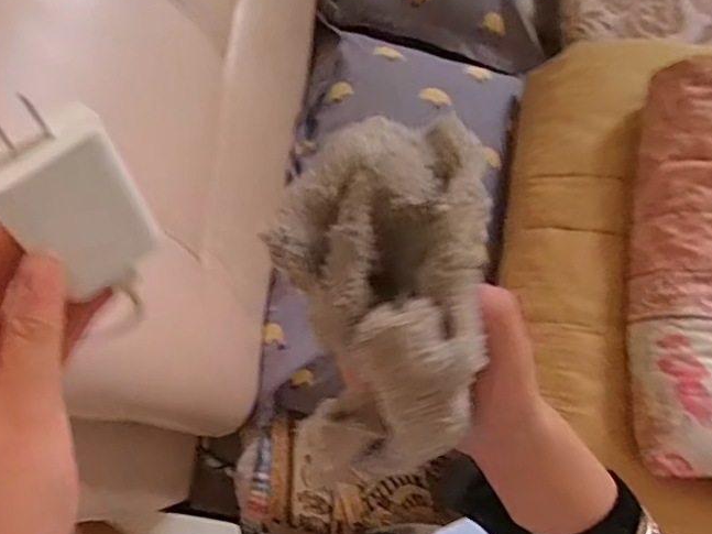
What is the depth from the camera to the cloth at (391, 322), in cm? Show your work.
Edges: (373, 116), (396, 476)
True size parallel to the image plane: about 15.1 cm
Size in the image = sqrt((396 - 373)^2 + (476 - 116)^2) = 361 px
Focal length: about 620 px
Distance = focal length * true size / size in the image = 620 * 15.1 / 361 = 25.9 cm
